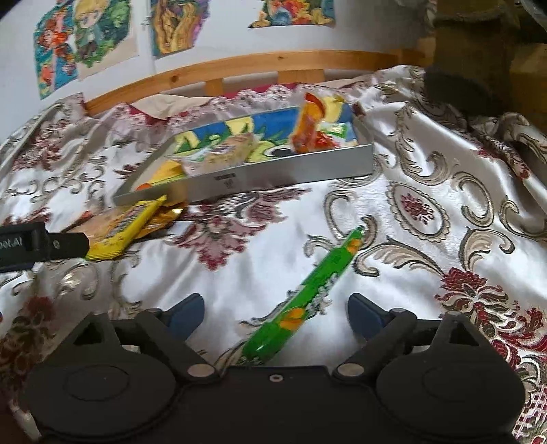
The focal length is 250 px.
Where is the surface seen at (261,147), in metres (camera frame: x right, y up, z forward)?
(-0.025, 0.140, 0.388)

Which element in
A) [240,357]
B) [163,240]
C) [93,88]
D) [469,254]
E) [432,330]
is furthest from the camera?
[93,88]

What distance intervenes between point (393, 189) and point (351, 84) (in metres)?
0.401

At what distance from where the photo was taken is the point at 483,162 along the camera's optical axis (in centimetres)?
19.4

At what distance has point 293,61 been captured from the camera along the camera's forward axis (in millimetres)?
521

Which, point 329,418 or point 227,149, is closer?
point 329,418

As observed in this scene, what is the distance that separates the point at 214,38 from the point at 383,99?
49.4 cm

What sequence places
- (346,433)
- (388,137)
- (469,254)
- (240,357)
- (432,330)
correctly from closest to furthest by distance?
(346,433) → (432,330) → (240,357) → (469,254) → (388,137)

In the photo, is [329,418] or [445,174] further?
[445,174]

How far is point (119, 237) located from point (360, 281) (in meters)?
0.210

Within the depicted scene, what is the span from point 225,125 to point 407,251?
0.416 metres

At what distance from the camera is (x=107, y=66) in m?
0.532

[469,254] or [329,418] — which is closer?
[329,418]

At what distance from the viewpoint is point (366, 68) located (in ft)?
1.704

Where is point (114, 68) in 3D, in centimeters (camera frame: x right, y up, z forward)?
(-50.0, 51.6, 54.2)

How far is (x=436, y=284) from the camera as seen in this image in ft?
0.509

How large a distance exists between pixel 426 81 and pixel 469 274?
25.6cm

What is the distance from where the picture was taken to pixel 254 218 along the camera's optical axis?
8.99 inches

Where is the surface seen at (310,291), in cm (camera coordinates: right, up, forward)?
(2.2, -3.6, 16.4)

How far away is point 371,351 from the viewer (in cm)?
6.3

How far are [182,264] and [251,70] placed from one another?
0.548m

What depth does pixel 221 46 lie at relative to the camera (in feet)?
1.782

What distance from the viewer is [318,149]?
0.908 ft
